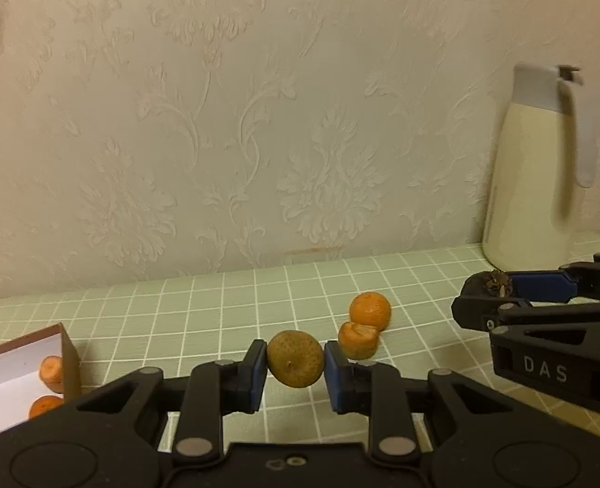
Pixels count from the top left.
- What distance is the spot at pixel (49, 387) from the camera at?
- About 0.233 m
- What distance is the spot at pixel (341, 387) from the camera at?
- About 0.100 m
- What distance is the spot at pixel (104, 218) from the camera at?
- About 0.396 m
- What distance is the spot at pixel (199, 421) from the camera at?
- About 0.068 m
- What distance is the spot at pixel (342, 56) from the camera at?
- About 0.358 m
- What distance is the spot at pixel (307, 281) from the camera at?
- About 0.398 m
